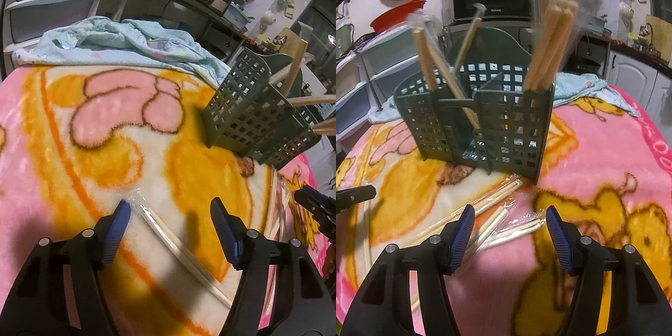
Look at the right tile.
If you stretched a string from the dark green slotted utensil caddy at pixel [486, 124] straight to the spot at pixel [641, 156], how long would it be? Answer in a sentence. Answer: distance from the dark green slotted utensil caddy at pixel [486, 124] to the spot at pixel [641, 156] is roughly 25.6cm
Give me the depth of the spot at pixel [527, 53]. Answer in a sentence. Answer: The range from the camera to the spot at pixel [527, 53] is 13.8cm.
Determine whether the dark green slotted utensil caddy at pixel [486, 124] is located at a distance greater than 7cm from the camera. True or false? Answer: True.
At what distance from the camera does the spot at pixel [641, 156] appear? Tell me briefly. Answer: The spot at pixel [641, 156] sits 19.5cm from the camera.
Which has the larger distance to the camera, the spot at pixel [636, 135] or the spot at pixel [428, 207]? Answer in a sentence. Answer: Of the spot at pixel [636, 135] and the spot at pixel [428, 207], the camera is farther from the spot at pixel [636, 135].
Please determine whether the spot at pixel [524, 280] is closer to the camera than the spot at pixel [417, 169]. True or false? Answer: True.
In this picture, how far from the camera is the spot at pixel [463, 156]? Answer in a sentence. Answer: The spot at pixel [463, 156] has a depth from the camera of 19.5cm.
